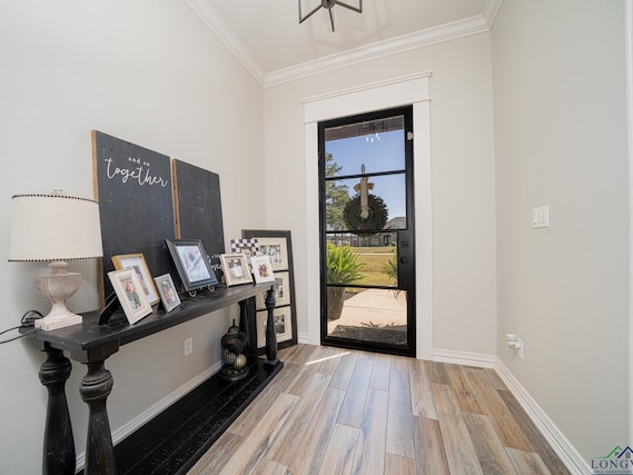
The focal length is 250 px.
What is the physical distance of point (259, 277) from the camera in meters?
2.10

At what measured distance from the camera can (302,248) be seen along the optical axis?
282 cm

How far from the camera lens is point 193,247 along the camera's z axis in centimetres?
170

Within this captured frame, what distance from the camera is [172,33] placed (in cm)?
178

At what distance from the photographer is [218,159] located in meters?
2.21

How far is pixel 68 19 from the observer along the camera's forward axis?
1.20 metres

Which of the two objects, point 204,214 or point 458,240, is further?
point 458,240

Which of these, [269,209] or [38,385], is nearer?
[38,385]

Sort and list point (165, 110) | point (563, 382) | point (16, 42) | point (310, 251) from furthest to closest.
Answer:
point (310, 251)
point (165, 110)
point (563, 382)
point (16, 42)

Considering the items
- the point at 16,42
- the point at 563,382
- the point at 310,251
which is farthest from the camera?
the point at 310,251

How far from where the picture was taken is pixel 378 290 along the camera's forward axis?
8.61 ft

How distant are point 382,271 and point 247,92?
2.34 m

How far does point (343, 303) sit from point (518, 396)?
1514 mm

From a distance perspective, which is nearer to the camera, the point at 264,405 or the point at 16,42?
the point at 16,42

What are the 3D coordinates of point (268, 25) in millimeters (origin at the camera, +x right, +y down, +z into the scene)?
(-433, -1892, 2249)

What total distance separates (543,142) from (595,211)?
594mm

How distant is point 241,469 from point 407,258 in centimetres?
202

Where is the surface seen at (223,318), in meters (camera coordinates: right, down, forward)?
(-0.84, 0.72, 2.23)

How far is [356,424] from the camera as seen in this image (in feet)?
5.18

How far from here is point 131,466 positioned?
1.21 m

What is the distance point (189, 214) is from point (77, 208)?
0.88 metres

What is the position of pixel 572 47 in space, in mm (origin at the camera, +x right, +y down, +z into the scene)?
(1236, -922, 1271)

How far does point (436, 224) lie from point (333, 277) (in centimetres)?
115
